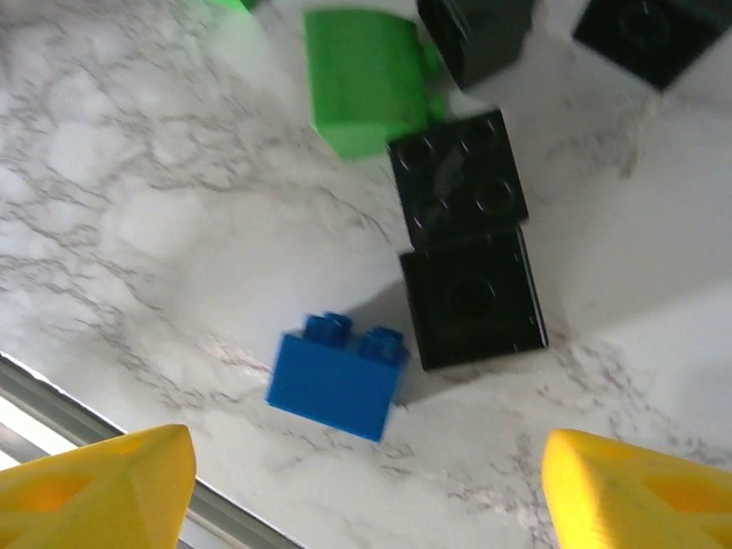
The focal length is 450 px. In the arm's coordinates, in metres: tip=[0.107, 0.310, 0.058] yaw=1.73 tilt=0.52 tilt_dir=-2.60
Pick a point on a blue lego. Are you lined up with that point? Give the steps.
Blue lego: pixel (336, 376)
Spot straight below the gripper: (383, 430)
Offset right in the image: about -0.012 m
Offset up in the image: about 0.013 m
Image right, in the arm's axes = (cos(yaw), sin(yaw)) = (cos(1.73), sin(1.73)) = (-0.159, 0.987)
Image up, in the arm's axes = (-sin(yaw), cos(yaw)) = (-0.987, -0.159)
Move = offset right * image right + offset up * image up = -0.012 * (-0.159, 0.987) + 0.013 * (-0.987, -0.159) = (-0.011, -0.014) m
Goal = tip + move = (0.107, 0.310) + (-0.011, -0.014) = (0.096, 0.296) m
Distance to move = sqrt((-0.011)^2 + (-0.014)^2) = 0.018 m
Lined up (within 0.02 m)? 0.018 < 0.02, so yes
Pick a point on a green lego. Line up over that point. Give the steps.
Green lego: pixel (370, 65)
Spot straight below the gripper: (383, 430)
Offset right in the image: about -0.004 m
Offset up in the image: about 0.093 m
Image right, in the arm's axes = (cos(yaw), sin(yaw)) = (cos(1.73), sin(1.73)) = (-0.159, 0.987)
Image up, in the arm's axes = (-sin(yaw), cos(yaw)) = (-0.987, -0.159)
Move = offset right * image right + offset up * image up = -0.004 * (-0.159, 0.987) + 0.093 * (-0.987, -0.159) = (-0.091, -0.019) m
Goal = tip + move = (0.107, 0.310) + (-0.091, -0.019) = (0.016, 0.291) m
Distance to move = sqrt((-0.091)^2 + (-0.019)^2) = 0.093 m
Lined up to begin with (within 0.02 m)? 0.093 >= 0.02, so no
